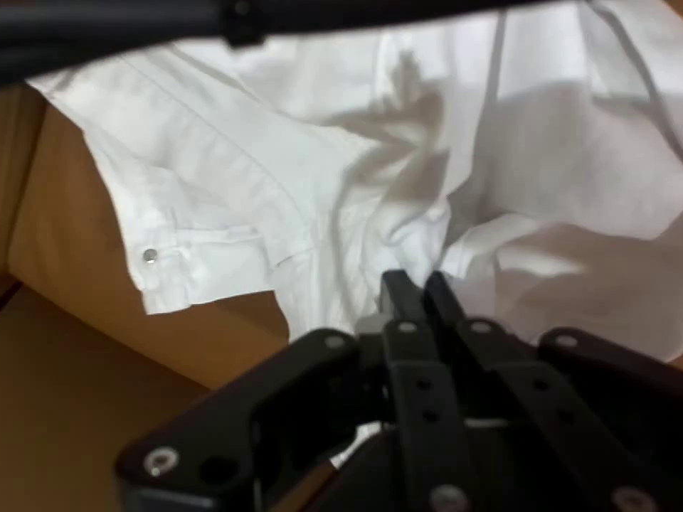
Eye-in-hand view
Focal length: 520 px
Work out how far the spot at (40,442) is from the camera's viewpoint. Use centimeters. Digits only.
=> 44.2
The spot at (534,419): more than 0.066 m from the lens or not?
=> Yes.
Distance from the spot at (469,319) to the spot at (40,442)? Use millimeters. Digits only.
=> 449
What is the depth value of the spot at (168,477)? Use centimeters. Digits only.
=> 8.1
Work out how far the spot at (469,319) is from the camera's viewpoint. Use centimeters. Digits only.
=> 13.6
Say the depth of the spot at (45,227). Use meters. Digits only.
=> 0.409
